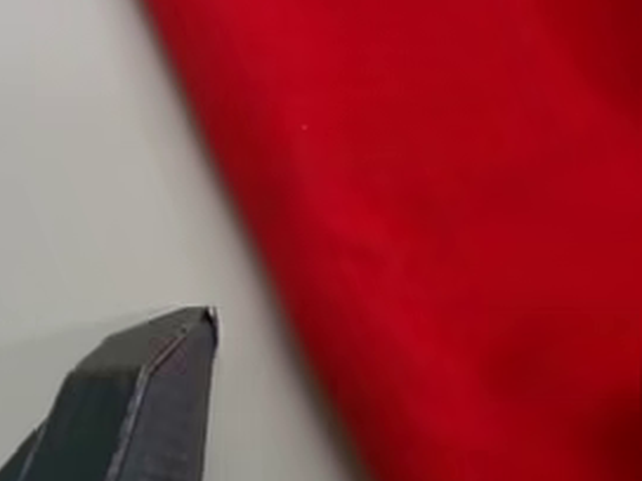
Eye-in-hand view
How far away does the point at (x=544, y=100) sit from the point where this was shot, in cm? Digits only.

12

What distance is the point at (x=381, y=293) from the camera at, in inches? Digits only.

4

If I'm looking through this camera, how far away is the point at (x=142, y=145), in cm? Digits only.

13

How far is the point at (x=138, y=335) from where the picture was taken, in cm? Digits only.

8

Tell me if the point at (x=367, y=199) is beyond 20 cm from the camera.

nope

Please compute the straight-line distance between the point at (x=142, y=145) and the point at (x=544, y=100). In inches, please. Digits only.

2

